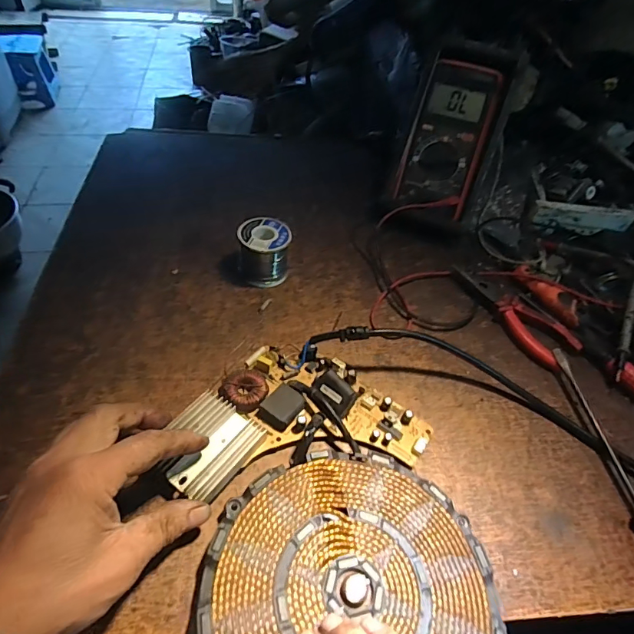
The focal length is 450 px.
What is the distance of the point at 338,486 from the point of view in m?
0.324

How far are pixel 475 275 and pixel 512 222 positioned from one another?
0.127m

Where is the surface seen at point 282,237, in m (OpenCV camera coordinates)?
(-0.034, -0.078, 0.442)

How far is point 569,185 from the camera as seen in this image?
0.582 m

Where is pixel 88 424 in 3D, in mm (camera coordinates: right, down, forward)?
(-144, 68, 283)

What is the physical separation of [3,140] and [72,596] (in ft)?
7.950

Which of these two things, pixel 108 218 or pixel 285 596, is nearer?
pixel 285 596

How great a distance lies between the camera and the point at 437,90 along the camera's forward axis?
526mm

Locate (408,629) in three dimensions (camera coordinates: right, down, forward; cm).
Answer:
(5.5, 18.6, 26.7)

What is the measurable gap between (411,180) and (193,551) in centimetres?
44.5

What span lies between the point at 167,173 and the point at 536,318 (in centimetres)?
47.2

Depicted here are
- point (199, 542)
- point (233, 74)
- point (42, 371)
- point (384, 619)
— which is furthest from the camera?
point (233, 74)

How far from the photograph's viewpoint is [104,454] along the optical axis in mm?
251

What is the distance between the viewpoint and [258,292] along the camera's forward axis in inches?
17.96

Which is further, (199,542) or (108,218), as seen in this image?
(108,218)

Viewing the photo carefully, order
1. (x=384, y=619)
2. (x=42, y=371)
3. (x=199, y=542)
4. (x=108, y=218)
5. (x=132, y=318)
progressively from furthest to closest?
1. (x=108, y=218)
2. (x=132, y=318)
3. (x=42, y=371)
4. (x=199, y=542)
5. (x=384, y=619)

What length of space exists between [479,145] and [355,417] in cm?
36.2

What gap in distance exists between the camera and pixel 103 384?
0.367m

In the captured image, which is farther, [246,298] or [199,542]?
[246,298]

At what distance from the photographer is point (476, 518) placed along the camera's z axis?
0.333 m

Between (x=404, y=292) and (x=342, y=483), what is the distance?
22.4 centimetres

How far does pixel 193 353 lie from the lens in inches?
15.61

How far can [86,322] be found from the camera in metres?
0.407
